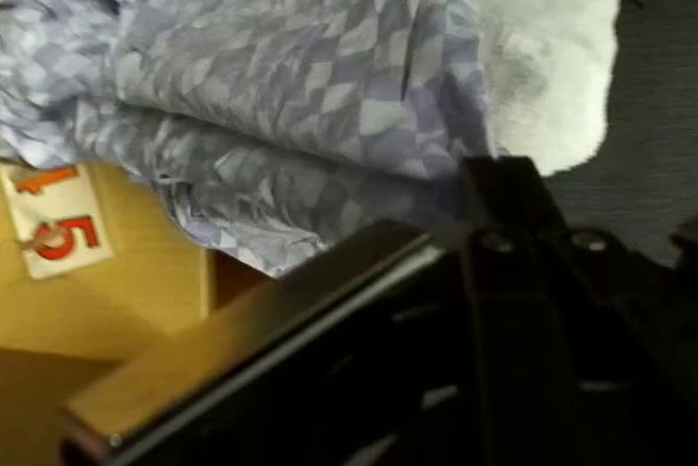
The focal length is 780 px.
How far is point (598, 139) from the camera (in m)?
0.481
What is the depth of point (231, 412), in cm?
9.1
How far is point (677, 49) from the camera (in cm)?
131.1
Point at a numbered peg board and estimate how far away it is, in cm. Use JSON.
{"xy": [51, 195], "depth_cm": 50.4}
